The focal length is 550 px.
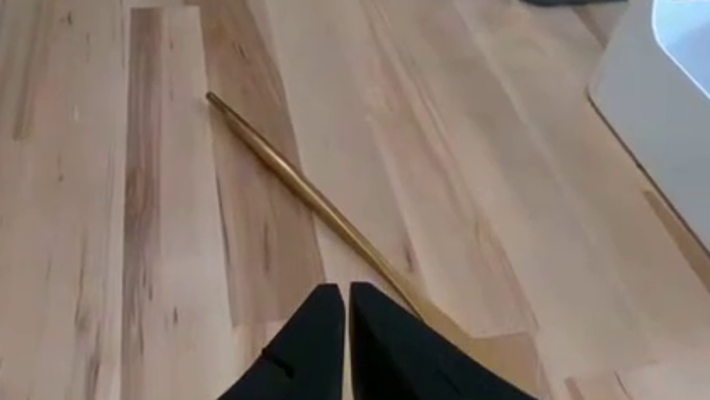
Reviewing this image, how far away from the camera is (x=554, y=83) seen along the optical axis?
359 millimetres

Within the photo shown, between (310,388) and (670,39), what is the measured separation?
14.48 inches

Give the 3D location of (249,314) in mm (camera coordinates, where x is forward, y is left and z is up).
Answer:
(226, 44, -48)

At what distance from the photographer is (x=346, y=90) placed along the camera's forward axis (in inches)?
12.78

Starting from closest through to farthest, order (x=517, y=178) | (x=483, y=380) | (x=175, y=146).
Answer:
1. (x=483, y=380)
2. (x=175, y=146)
3. (x=517, y=178)

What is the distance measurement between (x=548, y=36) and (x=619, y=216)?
152mm

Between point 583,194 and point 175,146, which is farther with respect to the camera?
point 583,194

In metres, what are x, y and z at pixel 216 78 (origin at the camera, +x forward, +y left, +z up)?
(0.313, 0.081, 0.070)

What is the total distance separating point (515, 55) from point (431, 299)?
0.653ft

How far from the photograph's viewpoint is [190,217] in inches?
9.88

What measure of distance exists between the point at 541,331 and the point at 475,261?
0.135ft

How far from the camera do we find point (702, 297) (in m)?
0.273

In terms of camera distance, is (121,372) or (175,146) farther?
(175,146)

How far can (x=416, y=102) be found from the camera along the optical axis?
12.90 inches

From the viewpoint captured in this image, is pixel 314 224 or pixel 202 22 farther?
pixel 202 22

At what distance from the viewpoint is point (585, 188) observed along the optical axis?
306mm

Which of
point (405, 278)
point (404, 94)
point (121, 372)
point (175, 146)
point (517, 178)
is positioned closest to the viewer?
point (121, 372)

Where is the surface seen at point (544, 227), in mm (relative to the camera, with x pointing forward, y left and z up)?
(284, -93, -14)

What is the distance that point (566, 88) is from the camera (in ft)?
1.173

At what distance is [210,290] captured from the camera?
9.05 inches

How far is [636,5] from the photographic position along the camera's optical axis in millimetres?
307

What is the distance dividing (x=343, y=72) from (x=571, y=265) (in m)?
0.166

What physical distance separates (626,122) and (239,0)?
249 millimetres
